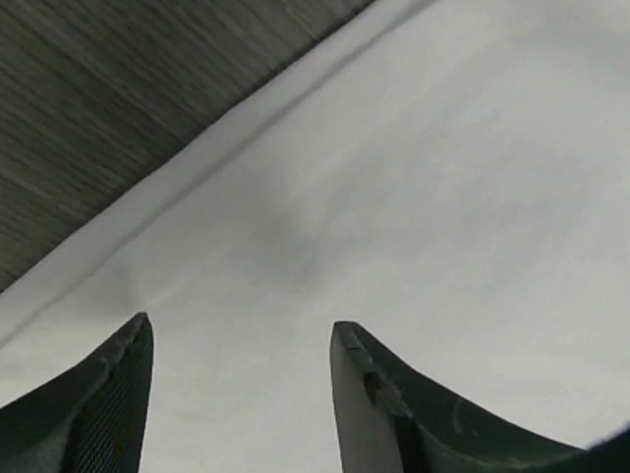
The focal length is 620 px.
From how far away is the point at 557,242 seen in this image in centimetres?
21.3

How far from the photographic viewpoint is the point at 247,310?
0.174m

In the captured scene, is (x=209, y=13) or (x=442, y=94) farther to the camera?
(x=442, y=94)

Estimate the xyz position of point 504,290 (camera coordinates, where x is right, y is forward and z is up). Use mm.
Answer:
(63, 214, -18)

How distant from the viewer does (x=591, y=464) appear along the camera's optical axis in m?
0.043

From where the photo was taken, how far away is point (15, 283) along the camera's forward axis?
14.1cm

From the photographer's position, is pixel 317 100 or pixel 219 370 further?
pixel 219 370

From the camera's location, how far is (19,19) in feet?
0.381

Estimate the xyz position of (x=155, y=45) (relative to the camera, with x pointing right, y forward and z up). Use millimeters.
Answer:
(-34, 129, 40)

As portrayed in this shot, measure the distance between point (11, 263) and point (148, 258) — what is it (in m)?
0.032

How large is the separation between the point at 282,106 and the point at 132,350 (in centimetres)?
6.7

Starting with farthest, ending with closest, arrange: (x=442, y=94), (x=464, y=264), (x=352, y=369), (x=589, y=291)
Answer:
(x=589, y=291), (x=464, y=264), (x=442, y=94), (x=352, y=369)

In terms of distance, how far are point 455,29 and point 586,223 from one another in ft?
0.300

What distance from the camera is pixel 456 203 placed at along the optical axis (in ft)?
0.610

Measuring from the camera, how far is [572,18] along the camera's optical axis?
17.1 cm

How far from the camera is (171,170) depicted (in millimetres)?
144

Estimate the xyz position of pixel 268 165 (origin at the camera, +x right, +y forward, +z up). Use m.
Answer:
(-0.012, 0.154, 0.018)

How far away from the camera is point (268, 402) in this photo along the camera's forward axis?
0.195m

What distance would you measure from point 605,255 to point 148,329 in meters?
0.166

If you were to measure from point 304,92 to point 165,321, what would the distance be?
70mm

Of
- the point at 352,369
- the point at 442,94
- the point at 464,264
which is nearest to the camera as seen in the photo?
the point at 352,369

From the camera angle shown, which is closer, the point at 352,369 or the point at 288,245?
the point at 352,369

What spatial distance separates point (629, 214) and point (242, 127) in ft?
0.476
